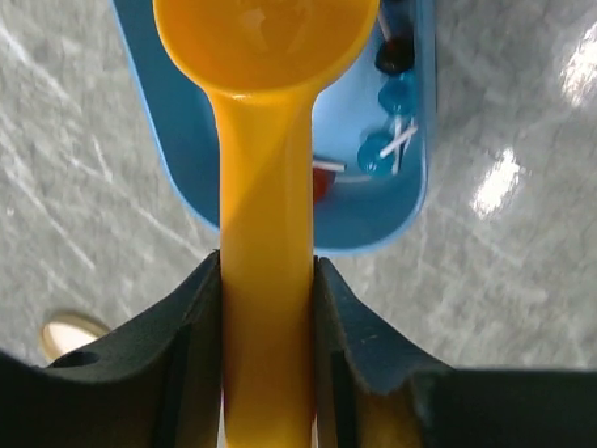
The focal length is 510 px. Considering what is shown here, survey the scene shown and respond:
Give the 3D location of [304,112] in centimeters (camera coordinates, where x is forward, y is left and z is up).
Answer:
(11.2, -0.1, 2.5)

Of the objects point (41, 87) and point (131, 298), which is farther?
point (131, 298)

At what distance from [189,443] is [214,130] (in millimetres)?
173

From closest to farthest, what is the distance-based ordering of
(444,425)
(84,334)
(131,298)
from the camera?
(444,425), (131,298), (84,334)

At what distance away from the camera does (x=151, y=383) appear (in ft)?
0.20

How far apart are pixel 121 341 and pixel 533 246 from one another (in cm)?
19.0

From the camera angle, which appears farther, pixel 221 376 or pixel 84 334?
pixel 84 334

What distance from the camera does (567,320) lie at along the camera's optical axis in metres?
0.24

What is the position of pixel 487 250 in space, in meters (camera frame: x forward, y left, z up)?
(0.230, -0.084, -0.012)

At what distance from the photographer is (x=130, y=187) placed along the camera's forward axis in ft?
0.93

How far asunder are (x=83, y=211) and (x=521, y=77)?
9.91 inches

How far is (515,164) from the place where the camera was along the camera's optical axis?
0.20m

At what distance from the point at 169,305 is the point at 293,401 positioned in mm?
41

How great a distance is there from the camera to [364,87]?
0.20 metres

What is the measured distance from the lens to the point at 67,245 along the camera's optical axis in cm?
33.8

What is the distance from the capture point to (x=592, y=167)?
0.19 metres

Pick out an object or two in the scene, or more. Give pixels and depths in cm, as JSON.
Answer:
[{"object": "yellow scoop", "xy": [267, 0], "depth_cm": 10.8}, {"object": "blue tray", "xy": [361, 216], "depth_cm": 20.3}]

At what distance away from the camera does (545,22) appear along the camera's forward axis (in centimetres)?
16.8
